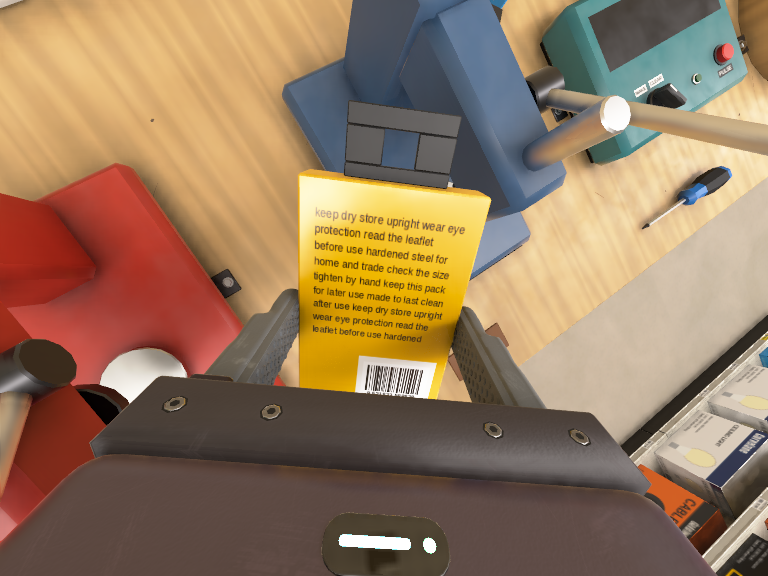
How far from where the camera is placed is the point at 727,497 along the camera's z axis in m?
1.278

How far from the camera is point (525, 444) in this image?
66 mm

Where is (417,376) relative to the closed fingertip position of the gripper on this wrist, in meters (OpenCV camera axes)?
(0.022, 0.035, 0.002)

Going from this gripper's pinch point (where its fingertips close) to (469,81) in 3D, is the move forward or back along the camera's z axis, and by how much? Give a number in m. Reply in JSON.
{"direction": "forward", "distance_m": 0.035}

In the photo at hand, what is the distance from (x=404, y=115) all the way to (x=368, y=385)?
134 mm

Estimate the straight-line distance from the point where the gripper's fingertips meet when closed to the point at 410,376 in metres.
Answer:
0.039

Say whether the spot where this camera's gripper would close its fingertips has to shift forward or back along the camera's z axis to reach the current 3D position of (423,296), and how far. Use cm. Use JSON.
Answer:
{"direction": "back", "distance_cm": 2.0}

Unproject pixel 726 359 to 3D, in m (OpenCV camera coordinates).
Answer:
(2.042, 0.426, 1.776)

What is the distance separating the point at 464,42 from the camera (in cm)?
19.6

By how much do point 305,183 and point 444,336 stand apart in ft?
0.321

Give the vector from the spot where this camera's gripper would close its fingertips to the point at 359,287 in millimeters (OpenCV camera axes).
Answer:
(-8, -14, -22)

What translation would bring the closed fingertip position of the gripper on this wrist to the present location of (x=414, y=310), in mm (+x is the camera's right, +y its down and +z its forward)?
(18, -3, -17)

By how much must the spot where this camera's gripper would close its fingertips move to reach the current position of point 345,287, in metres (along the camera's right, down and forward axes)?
(-0.015, -0.014, -0.022)

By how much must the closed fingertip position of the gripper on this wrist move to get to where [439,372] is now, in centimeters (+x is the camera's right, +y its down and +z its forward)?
(3.4, 3.2, 0.1)

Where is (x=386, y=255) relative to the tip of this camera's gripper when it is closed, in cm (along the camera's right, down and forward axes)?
(0.4, -2.9, -2.9)

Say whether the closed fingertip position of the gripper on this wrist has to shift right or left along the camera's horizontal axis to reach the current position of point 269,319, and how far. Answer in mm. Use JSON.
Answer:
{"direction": "left", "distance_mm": 44}

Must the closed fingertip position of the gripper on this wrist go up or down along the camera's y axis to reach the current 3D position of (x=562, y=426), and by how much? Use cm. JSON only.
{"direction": "down", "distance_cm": 1.9}

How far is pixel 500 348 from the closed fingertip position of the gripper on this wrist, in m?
0.066

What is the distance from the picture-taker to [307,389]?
0.074m

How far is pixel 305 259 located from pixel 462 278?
2.86 inches
